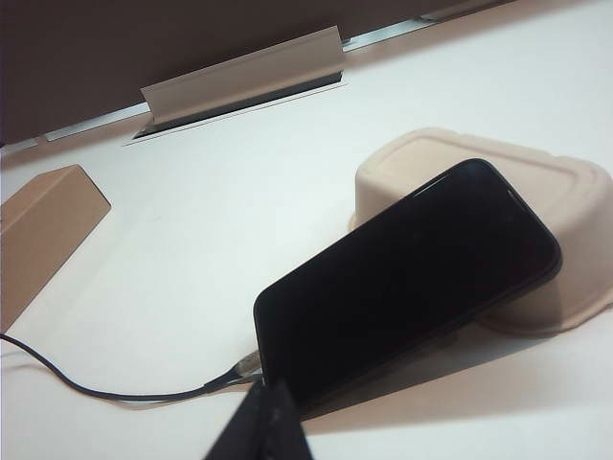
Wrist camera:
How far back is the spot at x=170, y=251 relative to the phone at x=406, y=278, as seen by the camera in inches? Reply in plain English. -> I'd say 7.6 inches.
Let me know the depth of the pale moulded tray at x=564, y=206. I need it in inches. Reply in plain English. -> I'd estimate 8.8 inches.
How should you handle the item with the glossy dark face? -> Gently, without pressing on the glass
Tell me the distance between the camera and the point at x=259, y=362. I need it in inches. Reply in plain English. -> About 10.5 inches.
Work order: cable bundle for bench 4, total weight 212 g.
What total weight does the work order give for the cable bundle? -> 212 g
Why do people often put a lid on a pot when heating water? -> The lid keeps heat in, so the water boils sooner and uses less energy.
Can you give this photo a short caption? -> A phone leans on a beige moulded container beside a black cable on a white table.
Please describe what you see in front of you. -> A phone with a dark screen is propped against a beige moulded container on a white surface, with a black cable at its lower end. A plain brown box sits off to the left. Behind them, a pale angled strip runs along the base of a dark panel.
